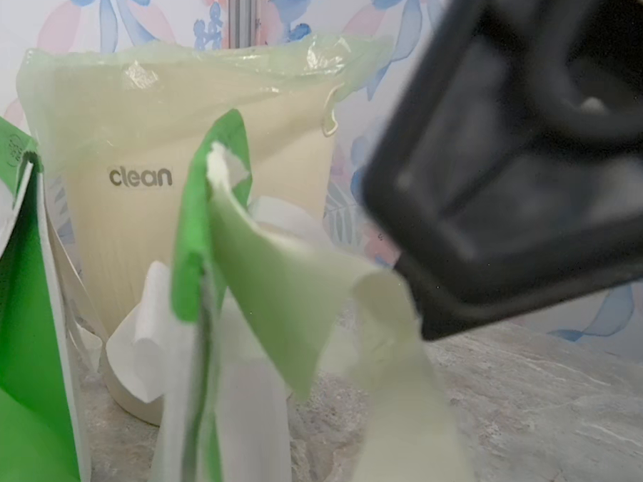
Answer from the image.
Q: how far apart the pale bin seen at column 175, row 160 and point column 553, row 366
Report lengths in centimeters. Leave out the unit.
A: 47.2
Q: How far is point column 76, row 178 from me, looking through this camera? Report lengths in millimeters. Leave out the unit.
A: 336
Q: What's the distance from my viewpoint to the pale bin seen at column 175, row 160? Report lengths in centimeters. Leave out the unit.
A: 32.2
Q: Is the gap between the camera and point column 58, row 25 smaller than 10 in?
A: no
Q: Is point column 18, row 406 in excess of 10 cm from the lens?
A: yes
